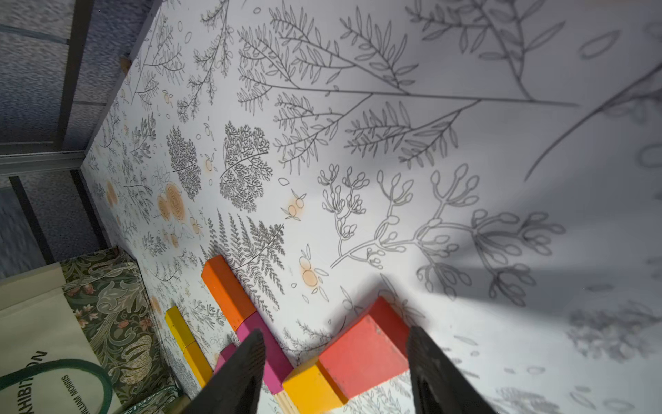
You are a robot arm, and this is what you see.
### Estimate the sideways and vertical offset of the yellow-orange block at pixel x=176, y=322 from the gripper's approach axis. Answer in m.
left by 0.232 metres, then down by 0.201 metres

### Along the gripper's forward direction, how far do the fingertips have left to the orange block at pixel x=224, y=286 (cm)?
approximately 8.9 centimetres

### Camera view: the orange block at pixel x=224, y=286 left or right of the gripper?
left

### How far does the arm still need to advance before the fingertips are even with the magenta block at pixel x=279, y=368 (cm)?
approximately 5.1 centimetres

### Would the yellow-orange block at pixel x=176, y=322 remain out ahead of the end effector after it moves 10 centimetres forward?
yes

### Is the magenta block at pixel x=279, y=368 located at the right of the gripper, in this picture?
no

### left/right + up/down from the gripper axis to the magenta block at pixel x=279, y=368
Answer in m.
left by 0.045 metres, then down by 0.104 metres

